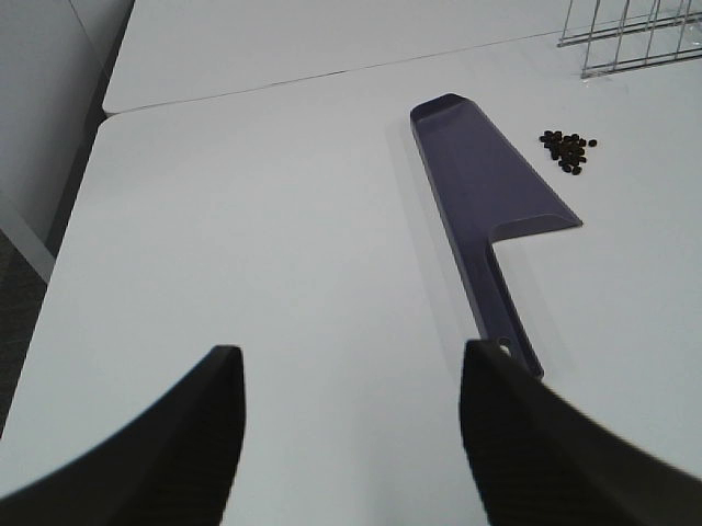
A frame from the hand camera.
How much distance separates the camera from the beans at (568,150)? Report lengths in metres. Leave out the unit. 0.547
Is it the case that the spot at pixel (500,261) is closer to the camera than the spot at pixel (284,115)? Yes.
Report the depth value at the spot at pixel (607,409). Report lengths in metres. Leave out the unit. 0.369
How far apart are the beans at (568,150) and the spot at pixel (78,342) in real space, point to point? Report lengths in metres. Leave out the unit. 0.489
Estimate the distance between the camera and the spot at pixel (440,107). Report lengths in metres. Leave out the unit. 0.613
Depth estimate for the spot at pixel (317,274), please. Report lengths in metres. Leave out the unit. 0.477
